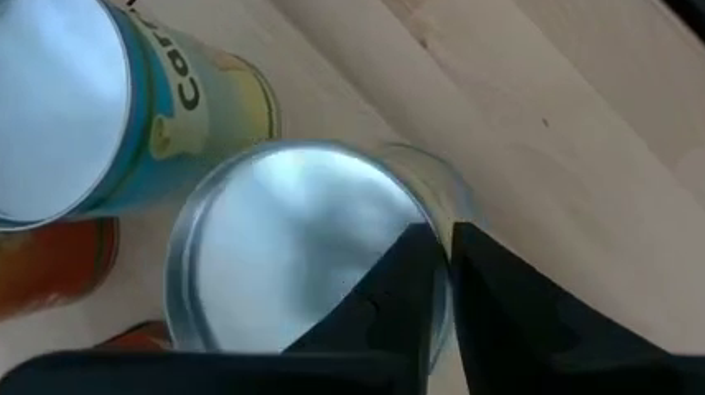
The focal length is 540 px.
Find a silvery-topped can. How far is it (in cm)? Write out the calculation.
Location: (74, 112)
Edges: (26, 228), (130, 10)
Apparent size = √((130 − 26)² + (228 − 10)²) = 242 px
Real size ≈ 6.2 cm
Depth = focal length × real size / apparent size = 540 × 6.2 / 242 = 13.8 cm
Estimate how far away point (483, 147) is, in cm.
25.3
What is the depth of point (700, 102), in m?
0.238
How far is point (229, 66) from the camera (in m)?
0.199
